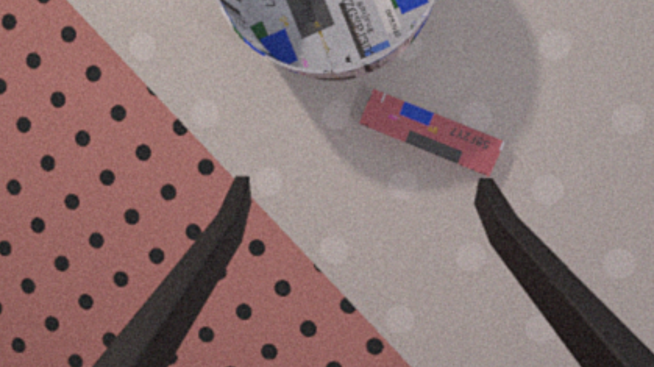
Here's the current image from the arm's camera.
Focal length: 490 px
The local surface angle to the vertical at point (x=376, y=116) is 90°.
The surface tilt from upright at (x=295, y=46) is 90°.
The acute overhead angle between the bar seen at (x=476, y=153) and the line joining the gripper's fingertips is 22°.
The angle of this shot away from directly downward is 10°.
